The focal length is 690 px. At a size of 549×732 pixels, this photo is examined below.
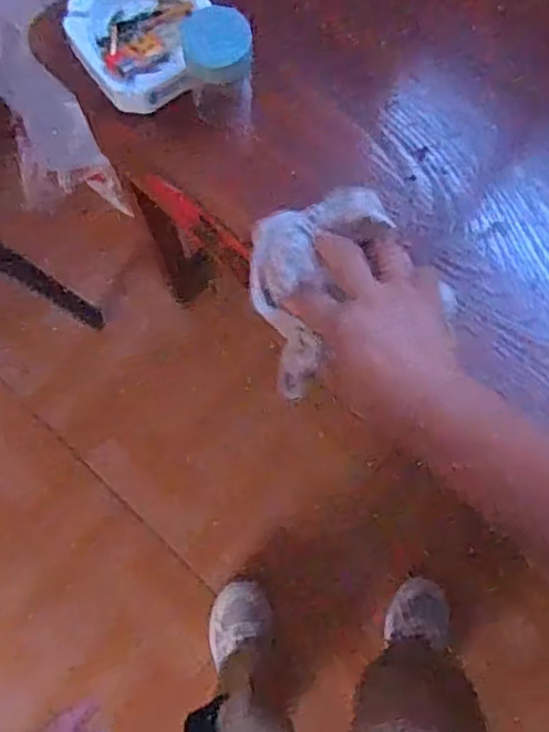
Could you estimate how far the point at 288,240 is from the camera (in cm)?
48.9

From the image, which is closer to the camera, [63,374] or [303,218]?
[303,218]

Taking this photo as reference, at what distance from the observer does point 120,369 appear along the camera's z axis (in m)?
1.241

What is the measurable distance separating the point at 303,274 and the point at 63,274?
79.3cm

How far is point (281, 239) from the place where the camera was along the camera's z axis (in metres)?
0.490

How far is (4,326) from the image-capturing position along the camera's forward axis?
117.9 cm

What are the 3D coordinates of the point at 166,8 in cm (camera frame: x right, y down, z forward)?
(-8.6, -28.5, 53.6)

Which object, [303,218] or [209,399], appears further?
[209,399]

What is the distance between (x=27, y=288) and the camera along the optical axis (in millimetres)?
1132

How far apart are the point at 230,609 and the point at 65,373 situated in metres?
0.495

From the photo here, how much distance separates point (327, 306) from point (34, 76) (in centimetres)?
85.2

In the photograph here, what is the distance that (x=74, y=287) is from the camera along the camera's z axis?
1182 mm

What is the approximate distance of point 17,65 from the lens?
105.8 centimetres

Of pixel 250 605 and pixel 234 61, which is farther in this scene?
pixel 250 605

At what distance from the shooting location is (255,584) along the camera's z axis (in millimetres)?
1105

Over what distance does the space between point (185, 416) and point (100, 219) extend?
1.286 ft

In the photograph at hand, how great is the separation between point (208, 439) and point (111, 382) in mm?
216

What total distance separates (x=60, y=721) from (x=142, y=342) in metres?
0.785

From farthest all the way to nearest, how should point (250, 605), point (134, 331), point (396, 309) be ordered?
1. point (134, 331)
2. point (250, 605)
3. point (396, 309)

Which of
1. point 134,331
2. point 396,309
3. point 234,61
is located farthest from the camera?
point 134,331

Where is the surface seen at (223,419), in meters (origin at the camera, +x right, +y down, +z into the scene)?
(-0.097, 0.099, 1.306)

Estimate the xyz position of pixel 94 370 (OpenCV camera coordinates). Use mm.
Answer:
(-323, 8, 1238)

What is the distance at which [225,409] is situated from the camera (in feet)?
4.262
